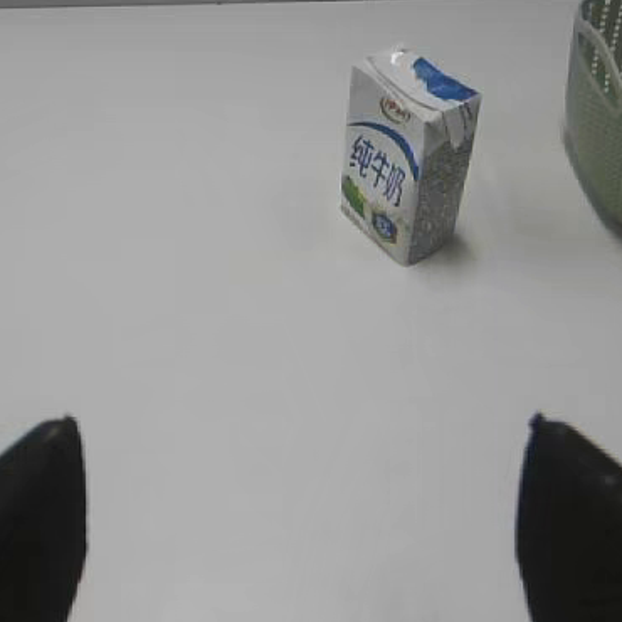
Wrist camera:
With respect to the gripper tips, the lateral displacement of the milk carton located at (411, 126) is 61 millimeters to the right.
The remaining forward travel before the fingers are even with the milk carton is 330 millimeters.
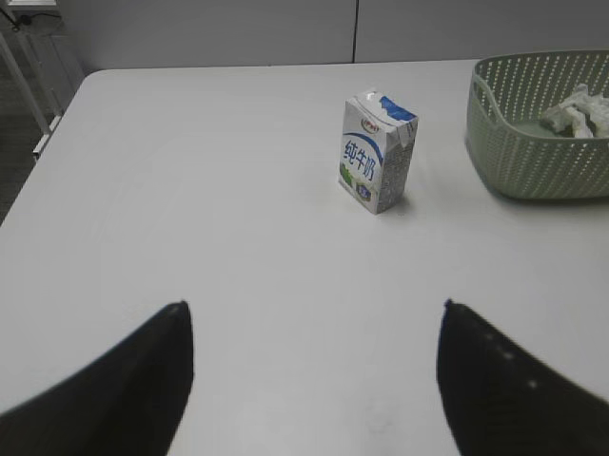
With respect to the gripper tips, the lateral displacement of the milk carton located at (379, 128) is 61 millimeters to the right.
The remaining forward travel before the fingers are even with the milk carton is 326 millimeters.
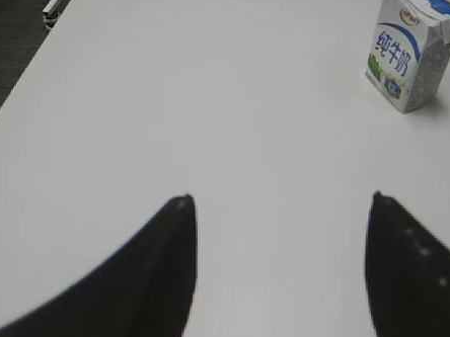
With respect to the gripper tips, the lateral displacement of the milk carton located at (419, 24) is 120 millimeters to the right.
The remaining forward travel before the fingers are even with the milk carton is 317 millimeters.
